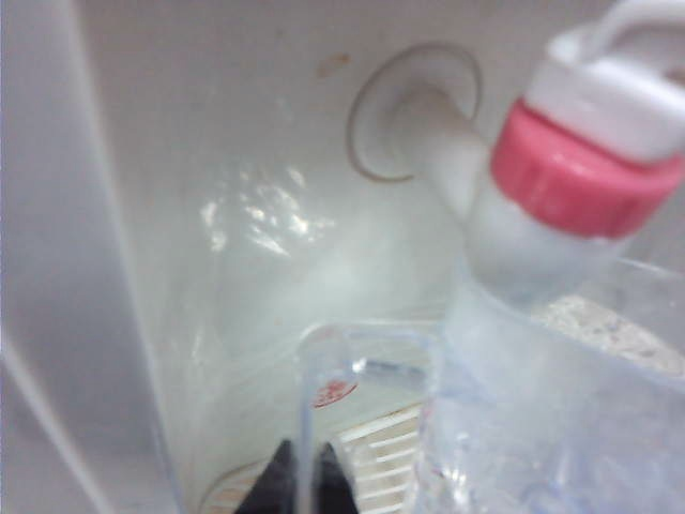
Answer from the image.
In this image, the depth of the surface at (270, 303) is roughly 10 centimeters.
